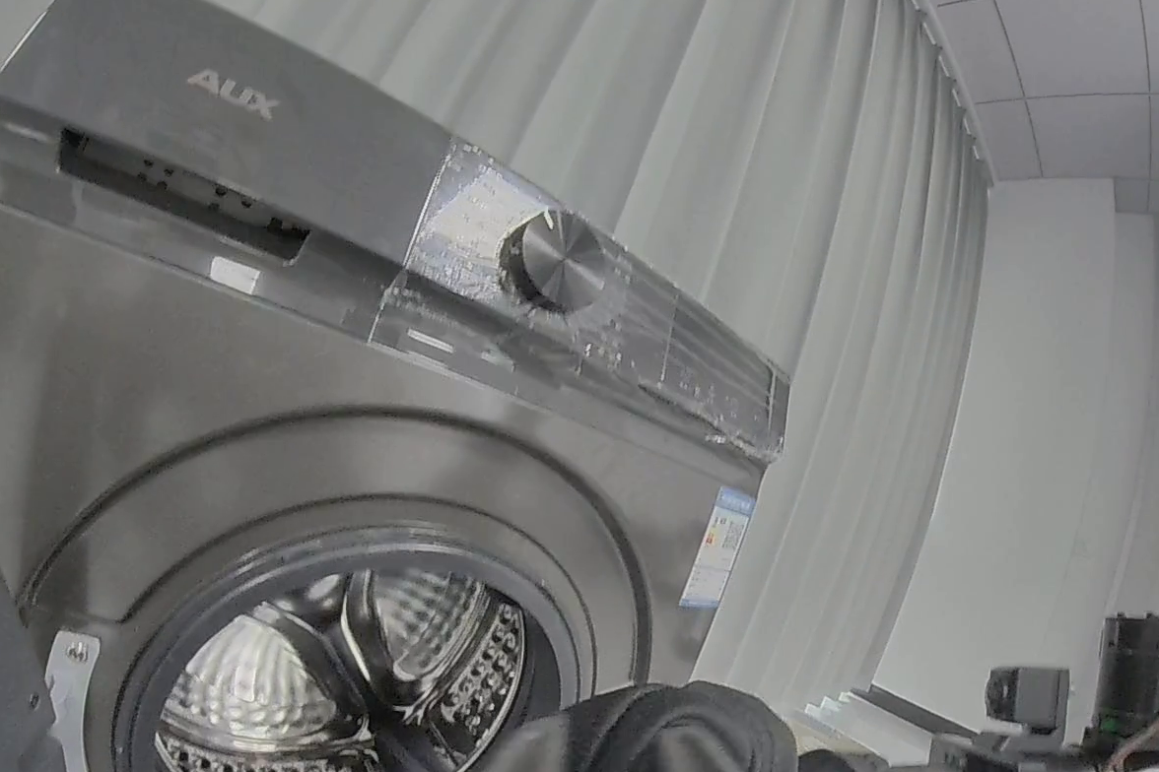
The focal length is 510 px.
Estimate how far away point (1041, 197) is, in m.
2.102
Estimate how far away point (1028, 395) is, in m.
1.991
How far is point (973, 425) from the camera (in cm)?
213.6
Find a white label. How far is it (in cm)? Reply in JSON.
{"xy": [726, 529], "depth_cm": 47.3}
